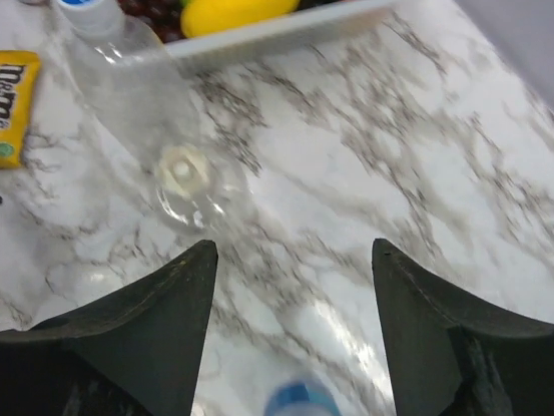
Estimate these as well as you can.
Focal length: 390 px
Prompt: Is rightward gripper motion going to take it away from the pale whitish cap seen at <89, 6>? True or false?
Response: True

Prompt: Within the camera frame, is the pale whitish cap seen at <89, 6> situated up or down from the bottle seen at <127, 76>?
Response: Up

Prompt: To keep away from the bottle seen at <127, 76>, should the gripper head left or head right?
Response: Right

